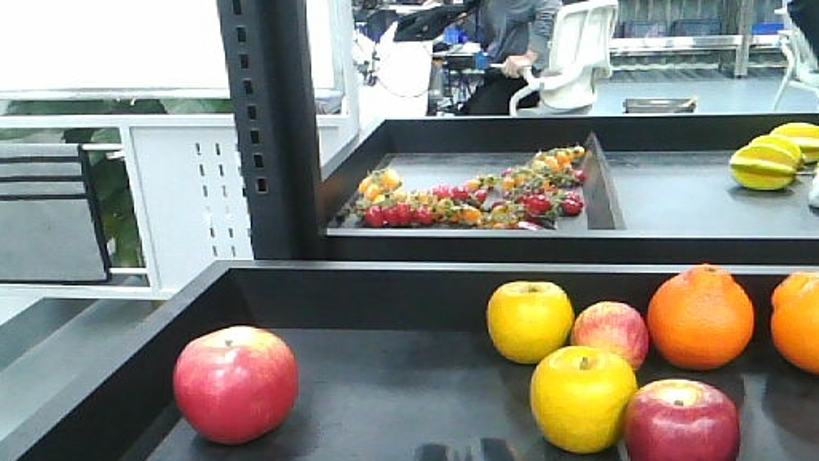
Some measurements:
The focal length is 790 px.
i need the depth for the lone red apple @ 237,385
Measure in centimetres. 60.5 centimetres
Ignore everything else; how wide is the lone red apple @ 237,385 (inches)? 3.8 inches
